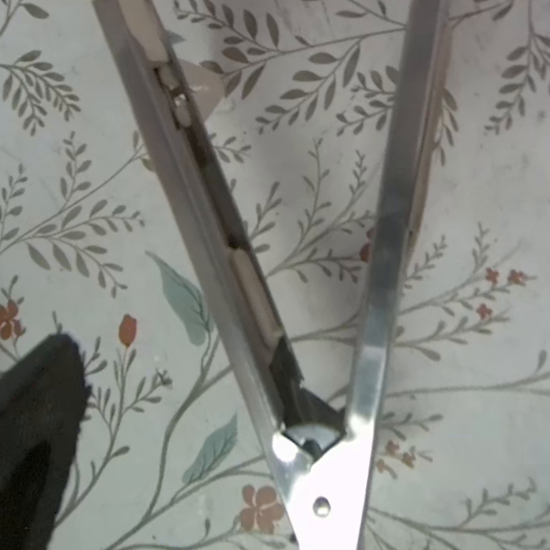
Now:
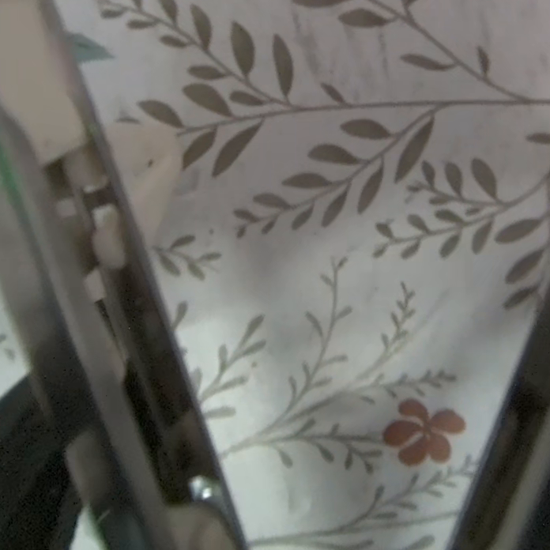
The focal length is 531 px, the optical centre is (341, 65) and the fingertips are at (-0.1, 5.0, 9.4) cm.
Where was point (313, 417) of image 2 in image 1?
[315, 246]
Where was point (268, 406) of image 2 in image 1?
[288, 241]
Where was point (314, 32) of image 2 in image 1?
[287, 7]
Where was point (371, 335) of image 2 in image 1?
[343, 187]
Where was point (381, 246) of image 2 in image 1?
[341, 128]
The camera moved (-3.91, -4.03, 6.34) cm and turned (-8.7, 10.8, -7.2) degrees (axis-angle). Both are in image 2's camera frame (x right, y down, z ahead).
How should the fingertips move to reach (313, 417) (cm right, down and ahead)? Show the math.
Match in image 1: (315, 246)
Lens distortion: small
Without the rotation = (315, 246) rotated by (8.7, -10.8, 7.2) degrees = (198, 153)
Disparity in y = 153 - 417 = -264 px
Pixels from centre = 153 - 65 = 88 px
Depth = (focal length · move down - pixels from centre · move ahead) / disparity = (531 · (-4.03) - 88 · 6.34) / (-264) = (-2139.93 - 557.92) / (-264) = -2697.85 / (-264) = 10.2 cm
Right of the camera ≈ -0.5 cm
Down from the camera ≈ 6.3 cm
From the fingertips = (right, down, depth) - fingertips = (-0.5, 6.3, 10.2) - (-0.1, 5.0, 9.4) = (-0.4, 1.3, 0.8) cm
Would the fingertips close on that exact spot? maybe
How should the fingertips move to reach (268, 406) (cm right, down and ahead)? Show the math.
Match in image 1: (288, 241)
Lens distortion: small
Without the rotation = (288, 241) rotated by (8.7, -10.8, 7.2) degrees = (171, 146)
Disparity in y = 146 - 406 = -260 px
Pixels from centre = 146 - 65 = 81 px
Depth = (focal length · move down - pixels from centre · move ahead) / disparity = (531 · (-4.03) - 81 · 6.34) / (-260) = (-2139.93 - 513.54) / (-260) = -2653.47 / (-260) = 10.2 cm
Right of the camera ≈ -1.4 cm
Down from the camera ≈ 6.1 cm
From the fingertips = (right, down, depth) - fingertips = (-1.4, 6.1, 10.2) - (-0.1, 5.0, 9.4) = (-1.3, 1.1, 0.8) cm
Would the fingertips close on that exact spot? maybe
